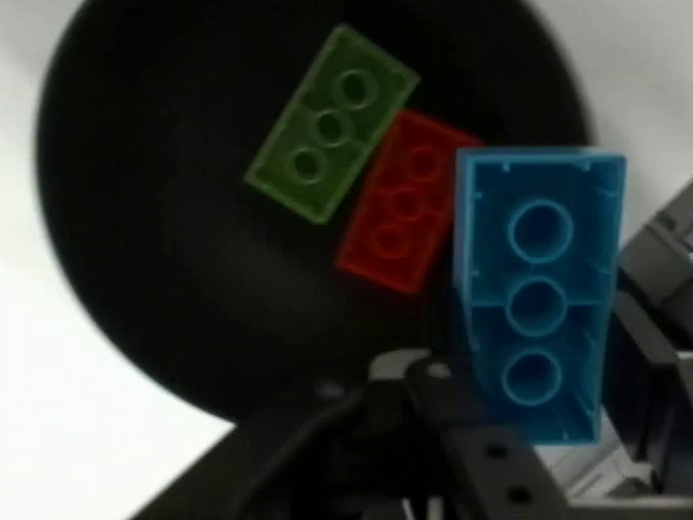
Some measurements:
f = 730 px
depth of the red block at (x=406, y=203)	255 mm
depth of the blue block at (x=536, y=270)	153 mm
depth of the green block at (x=332, y=126)	260 mm
depth of the point at (x=626, y=89)	280 mm
depth of the point at (x=646, y=170)	292 mm
depth of the point at (x=252, y=385)	265 mm
the point at (x=149, y=421) observed depth	332 mm
